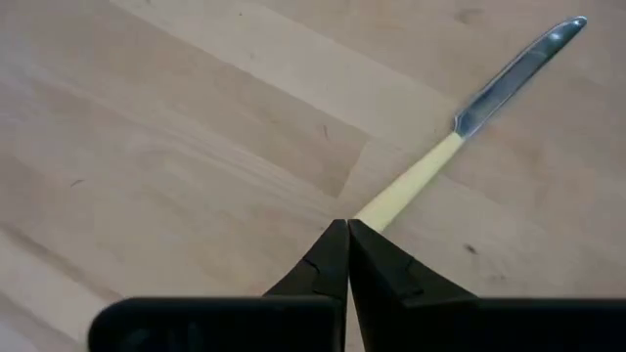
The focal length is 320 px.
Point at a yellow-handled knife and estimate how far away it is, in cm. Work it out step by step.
Location: (381, 210)
Edge pixels: (461, 109), (479, 127)
Apparent size = sqrt((479 - 461)**2 + (127 - 109)**2) = 25 px
Physical size ~ 1.6 cm
Depth = focal length * physical size / apparent size = 320 * 1.6 / 25 = 20.5 cm
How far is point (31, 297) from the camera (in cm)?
24.1
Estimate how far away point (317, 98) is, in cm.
21.6
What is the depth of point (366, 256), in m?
0.08
